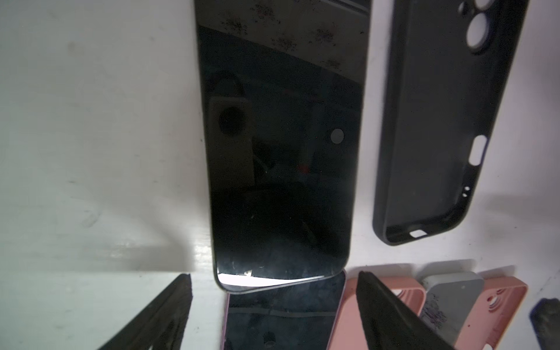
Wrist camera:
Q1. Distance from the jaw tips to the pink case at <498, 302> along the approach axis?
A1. around 6.8cm

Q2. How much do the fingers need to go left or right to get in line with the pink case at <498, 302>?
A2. right by 24.0cm

